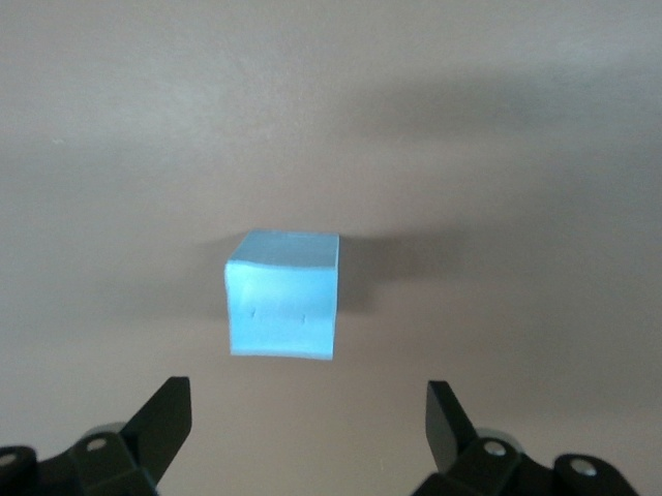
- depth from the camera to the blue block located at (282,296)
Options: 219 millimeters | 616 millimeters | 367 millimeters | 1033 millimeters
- 219 millimeters
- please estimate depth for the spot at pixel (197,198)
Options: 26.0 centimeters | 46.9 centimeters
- 26.0 centimeters
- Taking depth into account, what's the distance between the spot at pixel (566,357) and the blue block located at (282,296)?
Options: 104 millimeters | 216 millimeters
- 216 millimeters
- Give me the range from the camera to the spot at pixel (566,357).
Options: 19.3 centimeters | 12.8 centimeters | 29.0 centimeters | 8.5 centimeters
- 29.0 centimeters
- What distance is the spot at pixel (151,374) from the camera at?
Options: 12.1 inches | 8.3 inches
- 12.1 inches
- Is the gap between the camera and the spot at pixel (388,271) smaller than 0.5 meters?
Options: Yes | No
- Yes
